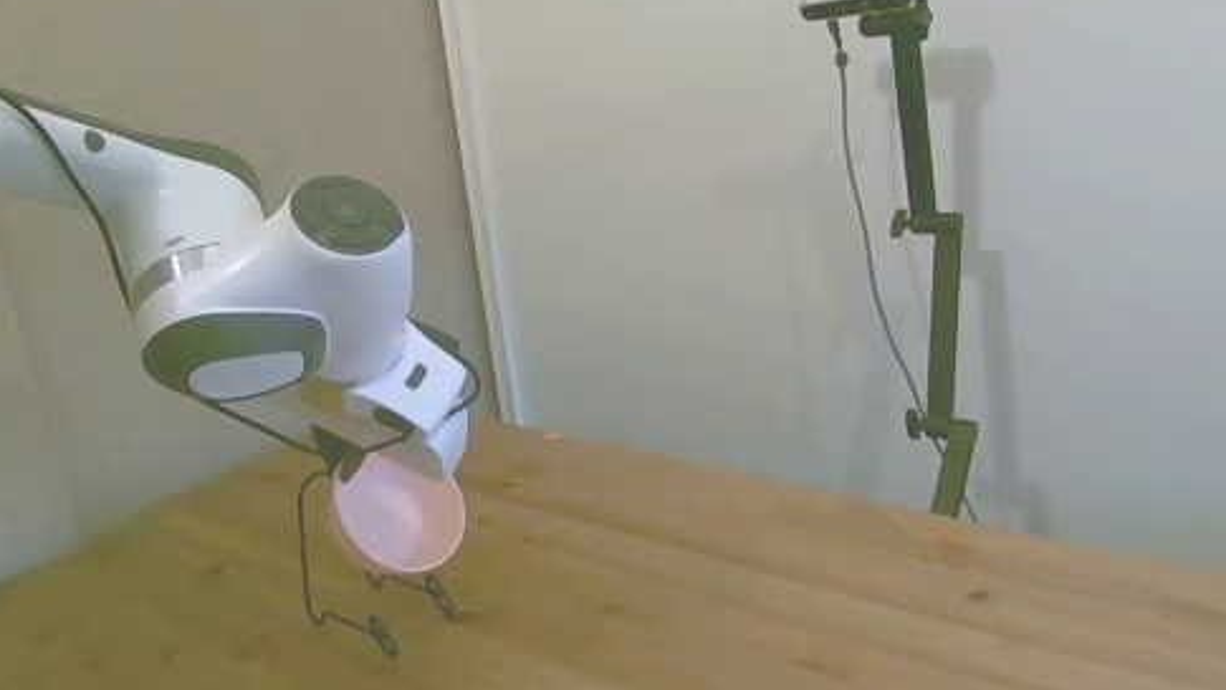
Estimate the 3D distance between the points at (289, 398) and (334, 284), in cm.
21.2
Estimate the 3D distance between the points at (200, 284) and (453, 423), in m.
0.227
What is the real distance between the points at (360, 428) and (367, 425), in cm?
1.1
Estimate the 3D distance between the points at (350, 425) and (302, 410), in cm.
4.5
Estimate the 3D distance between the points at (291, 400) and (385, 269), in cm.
22.1
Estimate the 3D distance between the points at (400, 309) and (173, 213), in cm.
15.5
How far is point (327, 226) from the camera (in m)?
0.596
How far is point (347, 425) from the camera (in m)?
0.774
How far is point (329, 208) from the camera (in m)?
0.605
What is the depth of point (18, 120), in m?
0.556
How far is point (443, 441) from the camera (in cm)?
73.2
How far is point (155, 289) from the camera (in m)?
0.600
